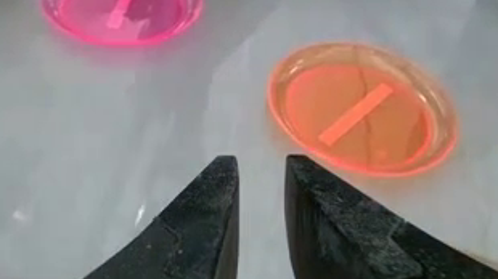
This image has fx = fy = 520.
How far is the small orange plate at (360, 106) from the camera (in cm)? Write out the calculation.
True size ≈ 16.0 cm
Edges: (269, 85), (457, 132)
Size in pixels = √((457 - 269)² + (132 - 85)²) = 194 px
Distance = focal length × true size / size in pixels = 520 × 16.0 / 194 = 42.9 cm
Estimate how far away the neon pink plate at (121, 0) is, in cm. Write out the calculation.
True size ≈ 16.2 cm
Edges: (39, 0), (201, 0)
Size in pixels = 201 - 39 = 162 px
Distance = focal length × true size / size in pixels = 520 × 16.2 / 162 = 52.0 cm
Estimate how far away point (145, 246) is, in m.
0.067
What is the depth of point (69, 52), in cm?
47.3
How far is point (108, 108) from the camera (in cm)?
42.7
